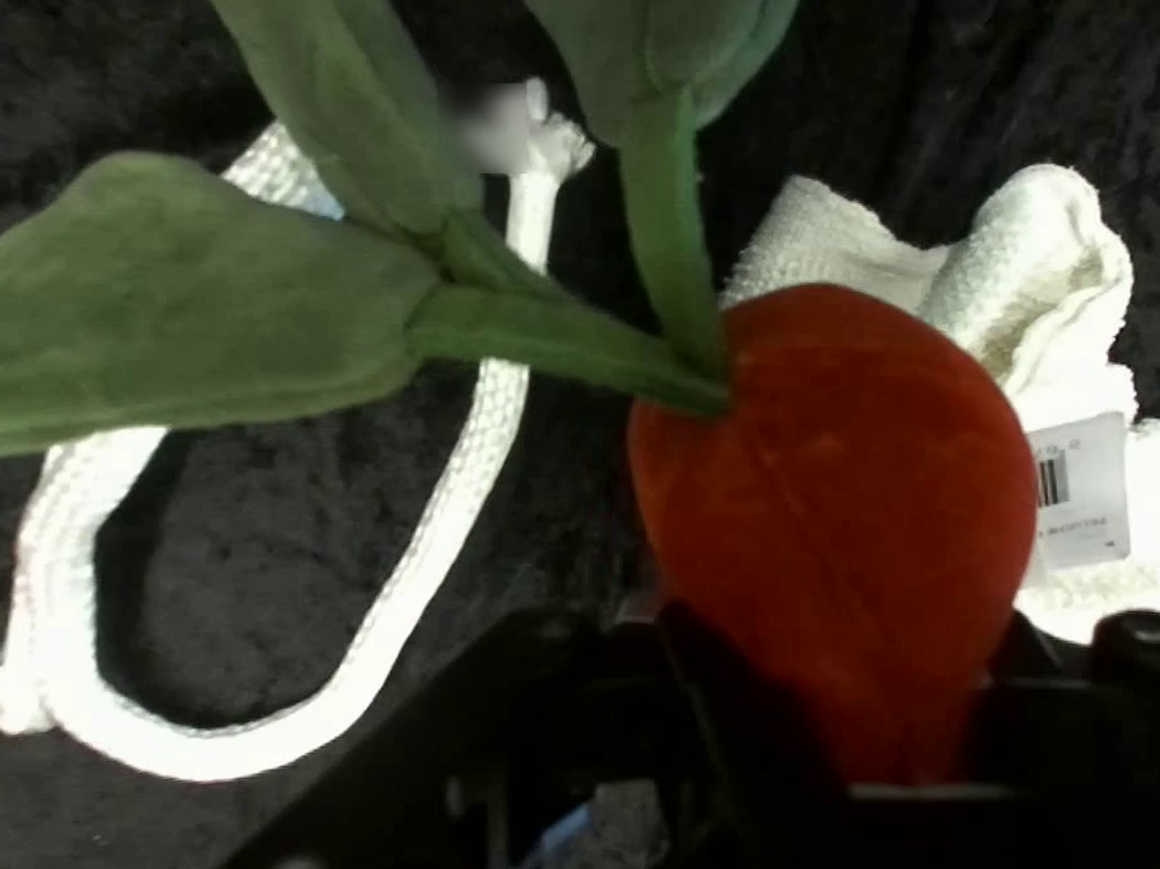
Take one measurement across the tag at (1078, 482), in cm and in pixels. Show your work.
Real size ~ 4.1 cm
Endpoints: (1077, 421), (1080, 566)
Size in pixels = sqrt((1080 - 1077)**2 + (566 - 421)**2) = 145 px
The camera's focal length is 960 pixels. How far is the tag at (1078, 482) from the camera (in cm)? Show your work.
Depth = focal length * real size / size in pixels = 960 * 4.1 / 145 = 27.1 cm
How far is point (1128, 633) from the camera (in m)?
0.124
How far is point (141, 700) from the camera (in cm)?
26.9
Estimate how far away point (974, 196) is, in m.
0.270
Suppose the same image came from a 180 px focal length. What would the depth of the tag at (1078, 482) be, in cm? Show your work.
Depth = focal length * real size / size in pixels = 180 * 4.1 / 145 = 5.1 cm
